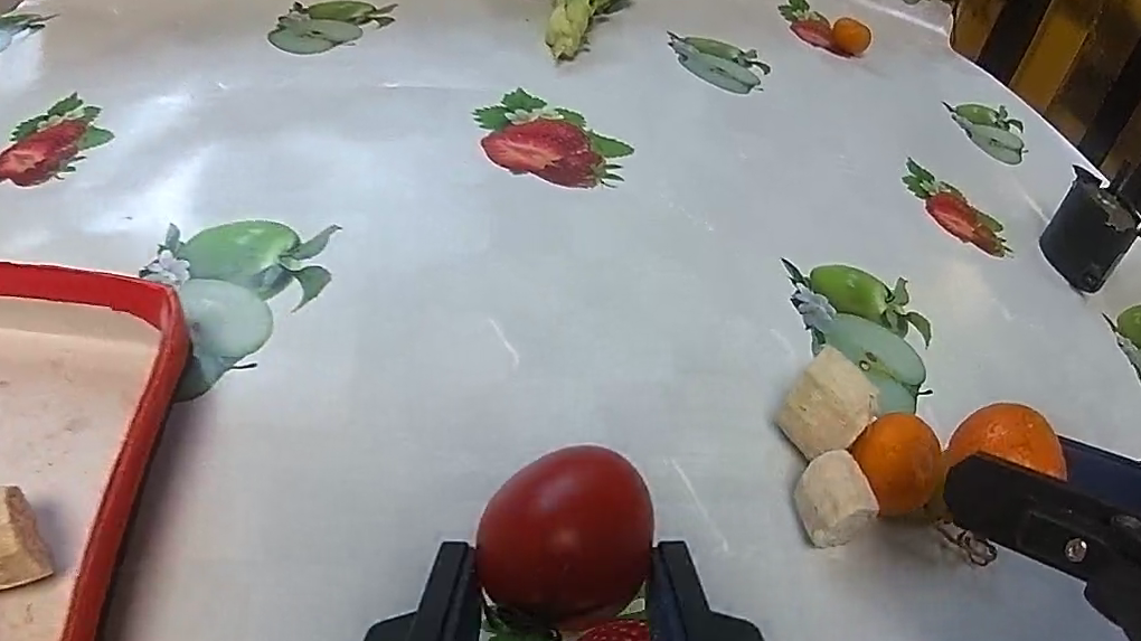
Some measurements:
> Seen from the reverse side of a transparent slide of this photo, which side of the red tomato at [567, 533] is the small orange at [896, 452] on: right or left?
Left
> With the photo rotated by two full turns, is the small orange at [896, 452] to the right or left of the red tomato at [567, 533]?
Right
